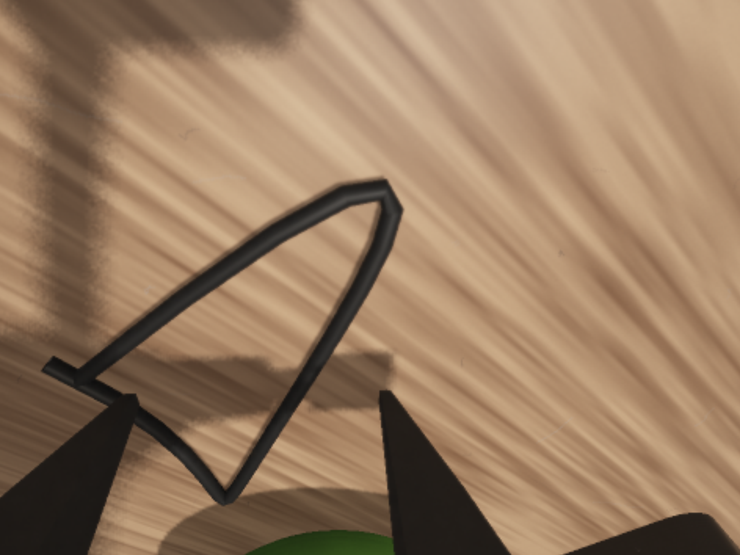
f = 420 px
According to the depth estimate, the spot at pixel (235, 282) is 119 millimetres from the camera.
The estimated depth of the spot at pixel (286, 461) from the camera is 171 millimetres.
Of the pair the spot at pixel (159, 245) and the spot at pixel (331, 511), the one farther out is the spot at pixel (331, 511).
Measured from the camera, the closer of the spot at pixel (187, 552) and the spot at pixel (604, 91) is the spot at pixel (604, 91).
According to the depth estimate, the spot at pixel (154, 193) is 100 millimetres from the camera.
